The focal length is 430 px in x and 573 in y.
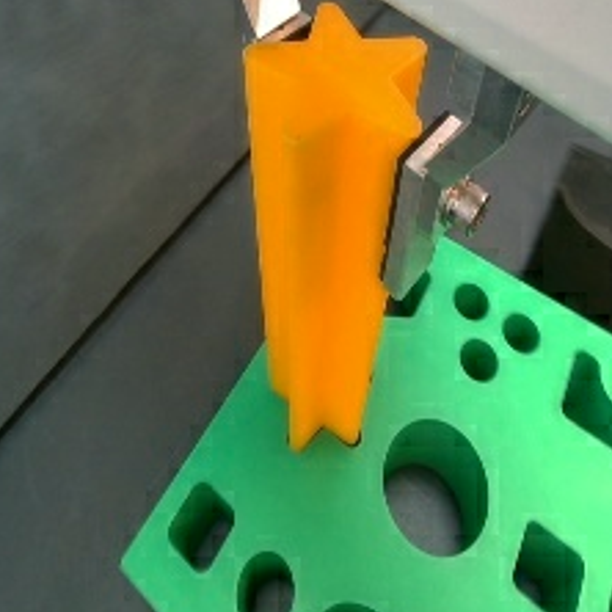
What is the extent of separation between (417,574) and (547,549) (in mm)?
70

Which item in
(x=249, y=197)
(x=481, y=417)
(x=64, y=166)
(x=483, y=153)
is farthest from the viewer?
(x=249, y=197)

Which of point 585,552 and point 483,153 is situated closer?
point 483,153

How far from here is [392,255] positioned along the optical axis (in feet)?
0.424

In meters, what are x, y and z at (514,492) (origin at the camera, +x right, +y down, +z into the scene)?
(0.104, 0.070, 0.214)

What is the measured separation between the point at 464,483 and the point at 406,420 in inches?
1.88

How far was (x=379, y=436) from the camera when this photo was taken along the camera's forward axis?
0.755 feet

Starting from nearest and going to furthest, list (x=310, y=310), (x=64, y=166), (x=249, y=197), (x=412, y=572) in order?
(x=310, y=310), (x=412, y=572), (x=64, y=166), (x=249, y=197)

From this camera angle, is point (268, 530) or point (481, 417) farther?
point (481, 417)

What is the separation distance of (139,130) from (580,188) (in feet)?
1.184

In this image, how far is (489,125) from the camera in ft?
0.324

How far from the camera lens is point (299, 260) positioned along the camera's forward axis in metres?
0.136

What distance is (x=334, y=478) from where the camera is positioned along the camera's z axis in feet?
0.727

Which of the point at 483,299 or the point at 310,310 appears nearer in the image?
the point at 310,310

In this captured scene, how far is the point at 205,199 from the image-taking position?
38.7 centimetres

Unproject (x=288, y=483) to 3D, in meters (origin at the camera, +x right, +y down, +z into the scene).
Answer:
(-0.009, 0.068, 0.221)

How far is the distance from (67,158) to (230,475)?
0.219 metres

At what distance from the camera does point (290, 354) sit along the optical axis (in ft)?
0.562

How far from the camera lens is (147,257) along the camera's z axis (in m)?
0.350

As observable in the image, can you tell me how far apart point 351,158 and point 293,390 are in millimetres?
89

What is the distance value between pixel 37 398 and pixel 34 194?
107 mm

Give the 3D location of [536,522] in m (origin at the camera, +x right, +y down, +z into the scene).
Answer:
(0.112, 0.079, 0.208)

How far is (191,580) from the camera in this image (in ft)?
0.665
